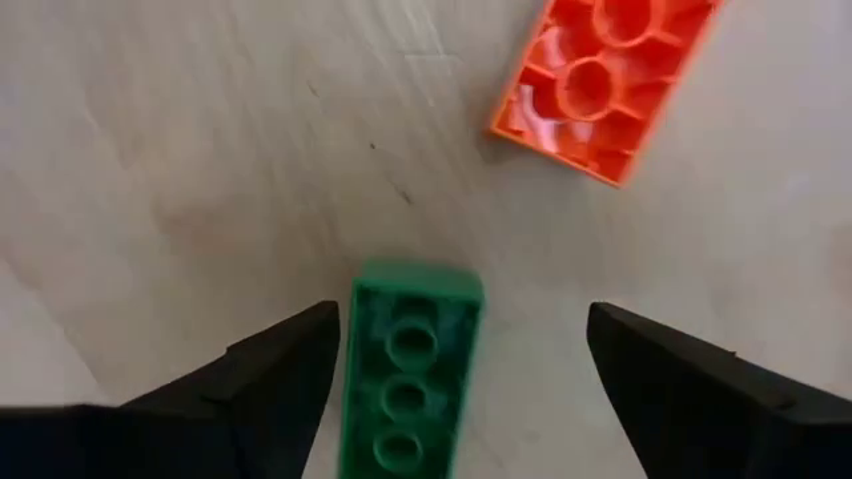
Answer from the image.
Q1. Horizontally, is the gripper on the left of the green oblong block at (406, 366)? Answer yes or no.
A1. No.

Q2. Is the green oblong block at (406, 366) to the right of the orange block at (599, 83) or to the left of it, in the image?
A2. left

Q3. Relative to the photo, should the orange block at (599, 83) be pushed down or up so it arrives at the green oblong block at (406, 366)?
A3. down

